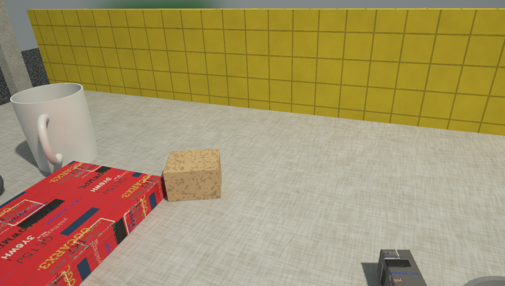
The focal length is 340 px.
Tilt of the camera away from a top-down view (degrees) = 63
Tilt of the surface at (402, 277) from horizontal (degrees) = 0
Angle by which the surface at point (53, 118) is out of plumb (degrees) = 1
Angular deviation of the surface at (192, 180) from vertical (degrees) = 0
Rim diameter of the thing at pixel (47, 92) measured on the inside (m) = 0.086
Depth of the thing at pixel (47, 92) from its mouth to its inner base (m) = 0.103
